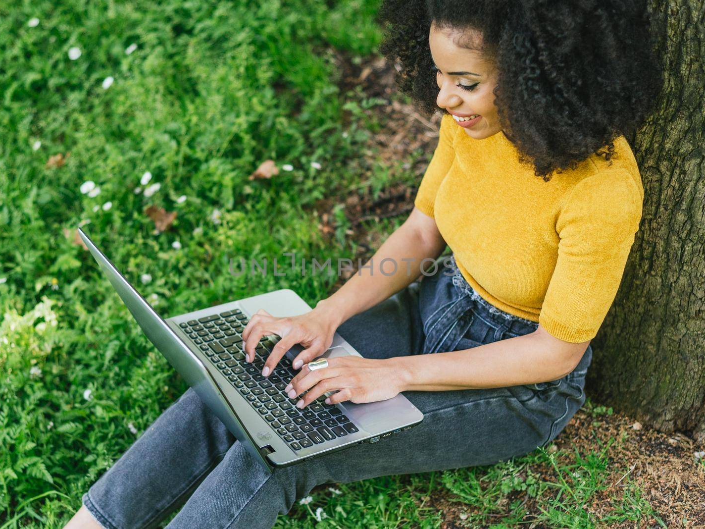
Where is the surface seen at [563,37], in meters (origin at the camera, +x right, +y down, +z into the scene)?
(0.42, -0.46, 1.48)

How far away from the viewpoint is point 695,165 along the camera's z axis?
1.80m

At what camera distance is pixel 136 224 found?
3261 millimetres

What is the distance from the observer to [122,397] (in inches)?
101

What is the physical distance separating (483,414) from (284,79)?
96.1 inches

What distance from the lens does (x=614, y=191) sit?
5.34 ft

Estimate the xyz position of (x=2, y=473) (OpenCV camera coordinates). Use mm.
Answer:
(-1111, 664, 2312)

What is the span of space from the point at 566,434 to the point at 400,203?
135cm

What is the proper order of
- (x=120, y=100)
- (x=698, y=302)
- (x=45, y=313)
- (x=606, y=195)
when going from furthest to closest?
(x=120, y=100) > (x=45, y=313) > (x=698, y=302) > (x=606, y=195)

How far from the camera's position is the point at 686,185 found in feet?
6.03

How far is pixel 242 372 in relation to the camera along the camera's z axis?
1995mm

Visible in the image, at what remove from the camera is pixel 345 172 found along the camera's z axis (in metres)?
3.43

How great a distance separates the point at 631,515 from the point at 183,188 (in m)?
2.27

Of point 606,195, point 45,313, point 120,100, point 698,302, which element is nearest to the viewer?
point 606,195

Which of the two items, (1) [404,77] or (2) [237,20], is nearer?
(1) [404,77]

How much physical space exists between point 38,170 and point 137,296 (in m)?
2.35

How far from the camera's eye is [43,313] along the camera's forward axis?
288 cm

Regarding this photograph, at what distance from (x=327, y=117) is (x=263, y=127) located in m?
0.32

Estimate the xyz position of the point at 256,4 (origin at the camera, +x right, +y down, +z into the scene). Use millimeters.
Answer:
(-541, -1468, 4129)

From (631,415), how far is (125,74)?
3.18m

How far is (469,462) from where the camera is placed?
2068 millimetres

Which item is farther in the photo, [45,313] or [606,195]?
[45,313]

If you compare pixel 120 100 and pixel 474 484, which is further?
pixel 120 100
